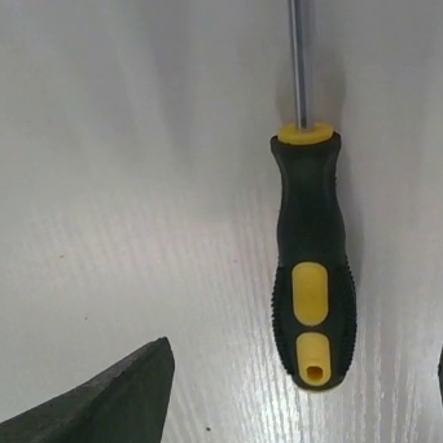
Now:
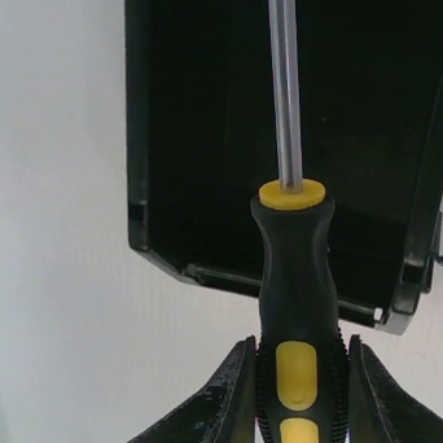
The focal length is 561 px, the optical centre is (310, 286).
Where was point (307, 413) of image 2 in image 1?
moved
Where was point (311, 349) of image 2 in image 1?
moved
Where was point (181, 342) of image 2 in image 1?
out of view
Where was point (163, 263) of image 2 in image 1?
out of view
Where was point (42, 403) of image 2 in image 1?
out of view
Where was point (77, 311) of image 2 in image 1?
out of view
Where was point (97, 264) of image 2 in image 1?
out of view
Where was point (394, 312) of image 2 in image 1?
moved
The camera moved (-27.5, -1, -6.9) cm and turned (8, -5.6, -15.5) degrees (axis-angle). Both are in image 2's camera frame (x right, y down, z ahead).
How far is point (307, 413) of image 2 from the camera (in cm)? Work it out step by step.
In image 1: it moved, so can't triangulate
Estimated depth ≈ 13.8 cm
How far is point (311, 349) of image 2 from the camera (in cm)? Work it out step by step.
In image 1: it moved, so can't triangulate
Estimated depth ≈ 13.1 cm
